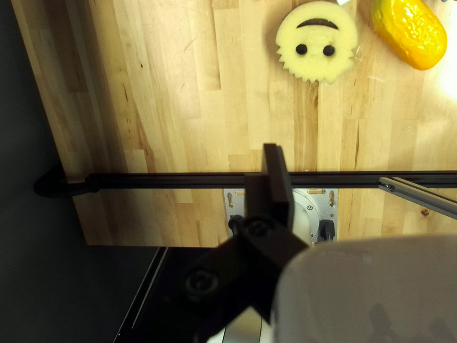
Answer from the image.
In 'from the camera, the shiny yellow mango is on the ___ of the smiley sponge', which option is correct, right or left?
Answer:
Right
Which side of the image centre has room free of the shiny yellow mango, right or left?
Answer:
Left
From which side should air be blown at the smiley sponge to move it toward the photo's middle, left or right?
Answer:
Right
